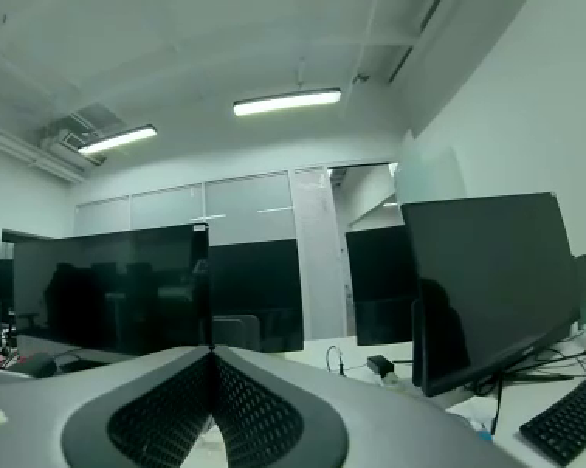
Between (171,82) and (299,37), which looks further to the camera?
(171,82)

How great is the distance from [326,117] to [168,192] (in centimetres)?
236.8

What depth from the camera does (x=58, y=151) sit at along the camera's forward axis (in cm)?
207.0

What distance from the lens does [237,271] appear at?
72.4 cm

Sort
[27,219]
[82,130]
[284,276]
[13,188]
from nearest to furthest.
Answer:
1. [284,276]
2. [13,188]
3. [27,219]
4. [82,130]

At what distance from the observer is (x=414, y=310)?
58.1 cm

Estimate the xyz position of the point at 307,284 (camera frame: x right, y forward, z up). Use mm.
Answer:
(181, 2762, -580)

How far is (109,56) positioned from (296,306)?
302.7 centimetres

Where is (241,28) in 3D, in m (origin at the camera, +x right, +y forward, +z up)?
(-0.384, 1.954, 2.140)

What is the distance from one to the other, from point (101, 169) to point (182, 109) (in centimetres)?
161.1

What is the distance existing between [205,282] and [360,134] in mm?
3195

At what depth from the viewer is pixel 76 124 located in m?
2.210

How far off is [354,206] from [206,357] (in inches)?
126.68

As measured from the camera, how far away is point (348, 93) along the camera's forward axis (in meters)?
2.577

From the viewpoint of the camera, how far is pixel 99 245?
1.184 feet

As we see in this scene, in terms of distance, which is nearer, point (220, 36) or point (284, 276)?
point (284, 276)

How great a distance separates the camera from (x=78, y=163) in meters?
2.510

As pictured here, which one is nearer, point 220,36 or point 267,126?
point 220,36

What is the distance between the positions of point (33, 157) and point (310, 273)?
3.948 metres

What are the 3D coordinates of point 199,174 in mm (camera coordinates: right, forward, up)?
(-1199, 2849, 804)

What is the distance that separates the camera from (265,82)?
111.24 inches

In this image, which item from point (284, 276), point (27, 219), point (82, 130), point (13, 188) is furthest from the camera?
point (82, 130)

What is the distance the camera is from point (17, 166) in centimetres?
168.2
